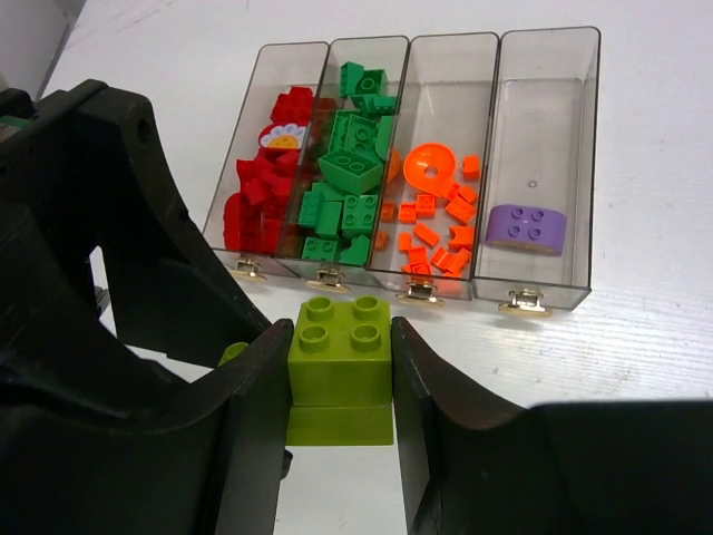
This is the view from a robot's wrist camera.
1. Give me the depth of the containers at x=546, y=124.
Maybe 40.4 cm.
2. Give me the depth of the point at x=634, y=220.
Maybe 35.9 cm.
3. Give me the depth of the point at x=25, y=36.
Maybe 66.8 cm.
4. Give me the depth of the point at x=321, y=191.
Maybe 40.6 cm.
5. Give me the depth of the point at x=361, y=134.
Maybe 43.1 cm.
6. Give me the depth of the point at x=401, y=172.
Maybe 40.9 cm.
